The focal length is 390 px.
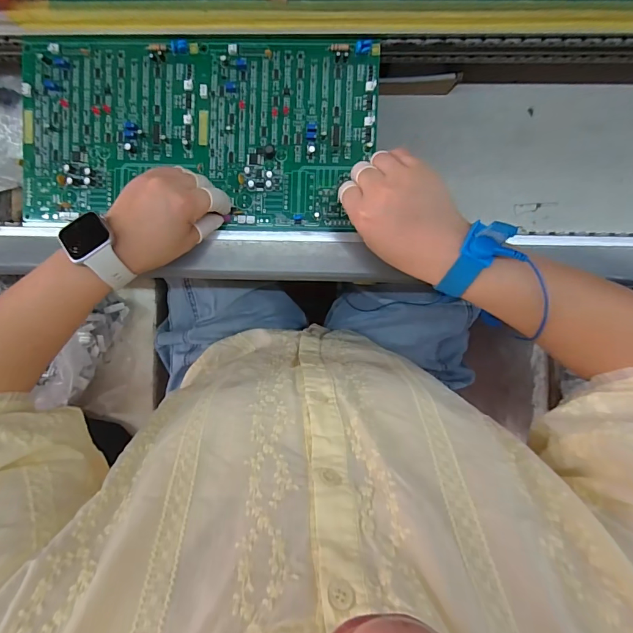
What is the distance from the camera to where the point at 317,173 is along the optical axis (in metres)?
0.39

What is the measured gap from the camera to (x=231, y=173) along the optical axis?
37.7cm

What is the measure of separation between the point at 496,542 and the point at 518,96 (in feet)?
1.57

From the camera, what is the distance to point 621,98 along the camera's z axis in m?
0.48

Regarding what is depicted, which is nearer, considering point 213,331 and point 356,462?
point 356,462

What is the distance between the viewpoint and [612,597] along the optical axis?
0.21 m

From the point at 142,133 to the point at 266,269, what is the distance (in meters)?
0.18

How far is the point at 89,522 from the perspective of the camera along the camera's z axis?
9.01 inches

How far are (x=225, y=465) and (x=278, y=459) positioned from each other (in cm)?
3.4

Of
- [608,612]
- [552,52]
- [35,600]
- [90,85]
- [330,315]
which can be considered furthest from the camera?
[330,315]

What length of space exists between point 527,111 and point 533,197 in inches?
4.01

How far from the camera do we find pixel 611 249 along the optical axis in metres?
0.41

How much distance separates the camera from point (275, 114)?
37.3 cm

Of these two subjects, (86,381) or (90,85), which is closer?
(90,85)

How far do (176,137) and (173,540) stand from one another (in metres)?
0.34

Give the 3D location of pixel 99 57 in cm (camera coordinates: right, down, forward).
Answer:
(-21.8, -25.9, 34.6)

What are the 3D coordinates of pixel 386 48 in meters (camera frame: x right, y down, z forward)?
(0.066, -0.269, 0.383)

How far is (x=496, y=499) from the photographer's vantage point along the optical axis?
25.1cm

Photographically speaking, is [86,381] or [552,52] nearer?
[552,52]

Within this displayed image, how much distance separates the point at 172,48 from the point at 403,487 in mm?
422

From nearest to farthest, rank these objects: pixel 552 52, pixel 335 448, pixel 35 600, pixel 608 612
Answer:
pixel 35 600 → pixel 608 612 → pixel 335 448 → pixel 552 52

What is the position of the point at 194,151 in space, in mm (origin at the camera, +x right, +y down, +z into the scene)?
(-125, -168, 371)

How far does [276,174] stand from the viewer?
1.252ft
